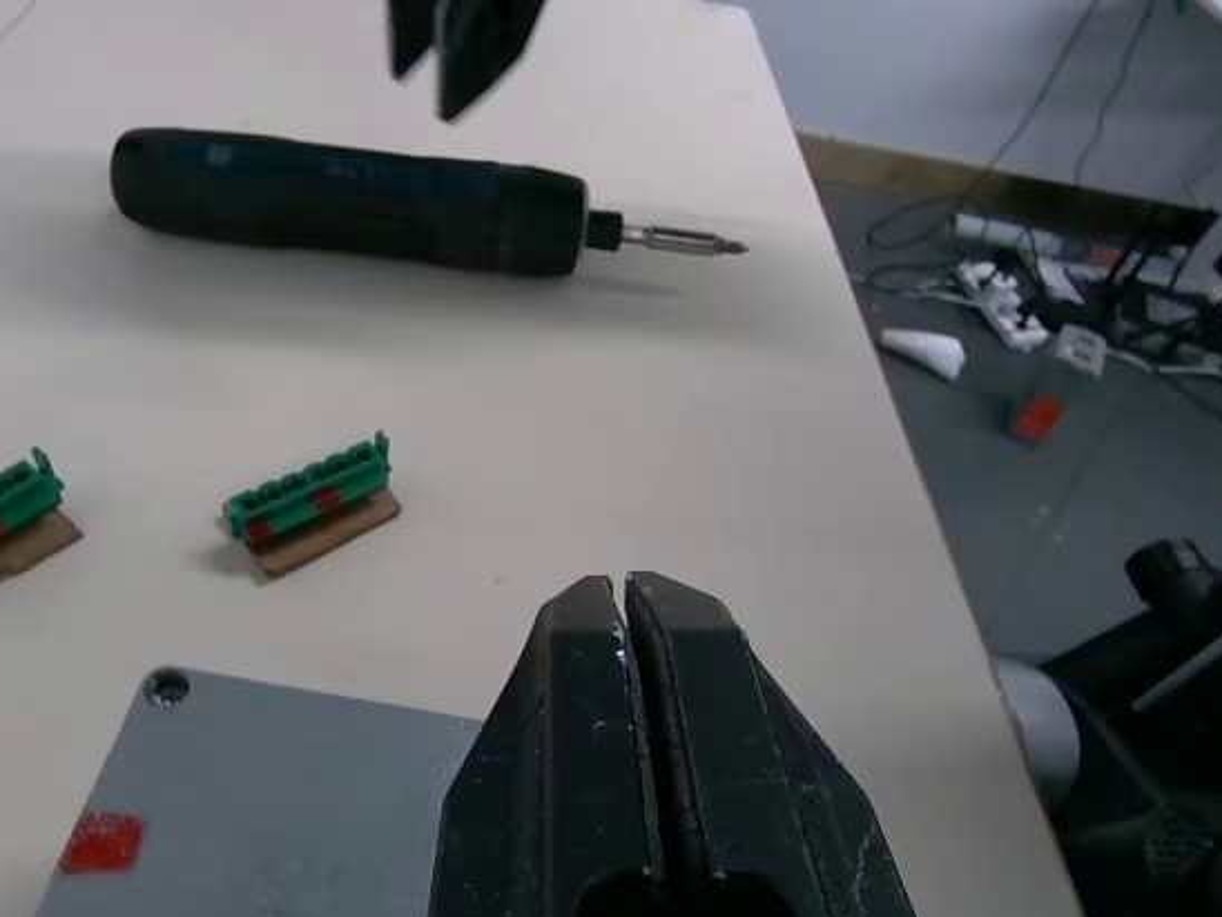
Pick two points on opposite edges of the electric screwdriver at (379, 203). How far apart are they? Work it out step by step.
Physical span ≈ 23.1 cm
Edges: (112, 174), (742, 244)
Apparent span = √((742 - 112)² + (244 - 174)²) = 634 px
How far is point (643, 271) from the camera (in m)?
0.335
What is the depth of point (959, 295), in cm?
149.8
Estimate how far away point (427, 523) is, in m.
0.238
